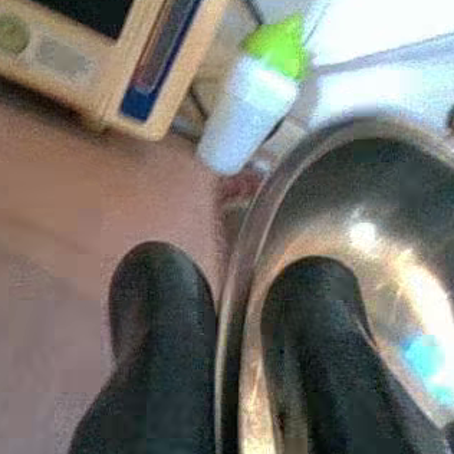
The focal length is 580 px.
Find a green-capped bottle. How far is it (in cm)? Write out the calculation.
Location: (253, 94)
Endpoints: (222, 173), (294, 14)
Apparent size = √((294 - 222)² + (173 - 14)²) = 175 px
Real size ≈ 11.7 cm
Distance from the camera = focal length · real size / apparent size = 580 · 11.7 / 175 = 38.8 cm
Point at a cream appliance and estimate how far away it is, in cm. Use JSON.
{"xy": [63, 3], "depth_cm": 30.0}
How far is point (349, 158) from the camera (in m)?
0.146
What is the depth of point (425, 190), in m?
0.178
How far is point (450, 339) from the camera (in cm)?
20.1
